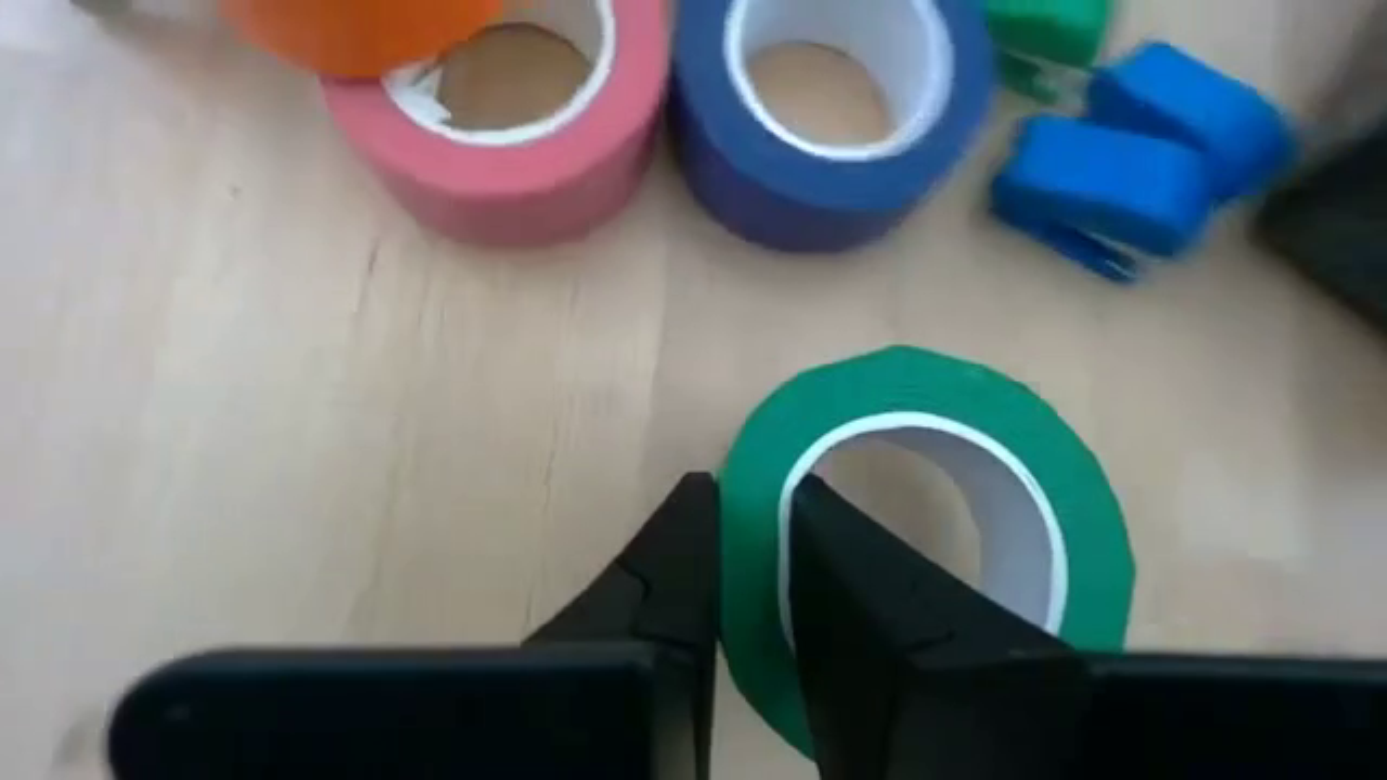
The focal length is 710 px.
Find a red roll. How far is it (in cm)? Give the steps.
Location: (523, 185)
Opposite edges: (384, 183), (666, 76)
Size in the image = sqrt((666 - 384)**2 + (183 - 76)**2) = 302 px
Actual size ~ 5.3 cm
Distance from the camera = focal length * actual size / size in the image = 710 * 5.3 / 302 = 12.5 cm
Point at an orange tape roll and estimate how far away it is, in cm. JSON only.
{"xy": [339, 35], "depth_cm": 10.7}
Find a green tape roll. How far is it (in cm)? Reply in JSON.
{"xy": [906, 397], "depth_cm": 10.4}
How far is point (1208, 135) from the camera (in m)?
0.135
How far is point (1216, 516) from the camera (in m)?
0.146
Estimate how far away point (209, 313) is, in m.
0.132
